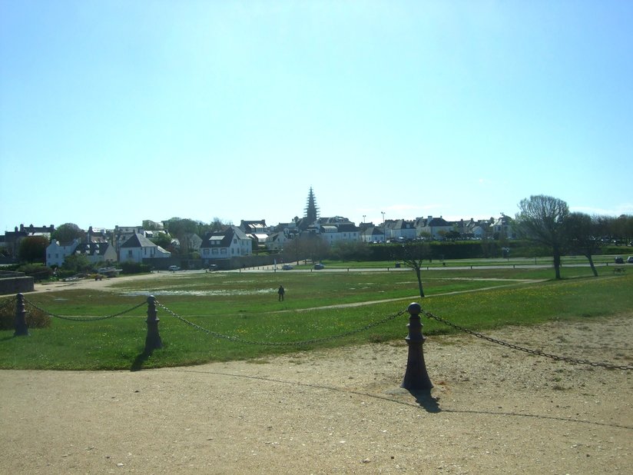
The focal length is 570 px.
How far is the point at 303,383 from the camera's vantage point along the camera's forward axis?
27.8 ft

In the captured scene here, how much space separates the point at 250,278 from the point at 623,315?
210 ft

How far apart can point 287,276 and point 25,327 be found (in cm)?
6278

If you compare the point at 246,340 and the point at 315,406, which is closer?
the point at 315,406

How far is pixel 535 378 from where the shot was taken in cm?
834

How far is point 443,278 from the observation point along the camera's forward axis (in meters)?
55.1

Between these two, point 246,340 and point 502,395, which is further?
point 246,340

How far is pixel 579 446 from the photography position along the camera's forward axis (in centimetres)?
570

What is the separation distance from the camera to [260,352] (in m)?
11.0

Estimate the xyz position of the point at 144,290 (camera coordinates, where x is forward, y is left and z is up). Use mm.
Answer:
(60375, 18333, -5619)

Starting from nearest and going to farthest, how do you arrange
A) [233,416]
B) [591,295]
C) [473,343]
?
[233,416]
[473,343]
[591,295]

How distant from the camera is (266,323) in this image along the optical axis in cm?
1588

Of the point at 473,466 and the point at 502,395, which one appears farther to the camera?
the point at 502,395

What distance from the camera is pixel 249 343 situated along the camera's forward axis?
11938mm

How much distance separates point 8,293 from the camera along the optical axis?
55375 mm

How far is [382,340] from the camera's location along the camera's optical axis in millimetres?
11781

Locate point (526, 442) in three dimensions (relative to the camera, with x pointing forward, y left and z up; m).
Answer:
(5.83, -2.17, -2.11)

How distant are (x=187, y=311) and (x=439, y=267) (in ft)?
177

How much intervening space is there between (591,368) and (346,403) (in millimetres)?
4156

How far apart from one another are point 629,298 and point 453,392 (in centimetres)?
1133

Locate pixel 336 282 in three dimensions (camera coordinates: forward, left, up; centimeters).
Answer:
(5831, -202, -463)

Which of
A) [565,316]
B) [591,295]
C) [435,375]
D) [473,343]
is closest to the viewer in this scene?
[435,375]

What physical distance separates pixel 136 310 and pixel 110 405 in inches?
926
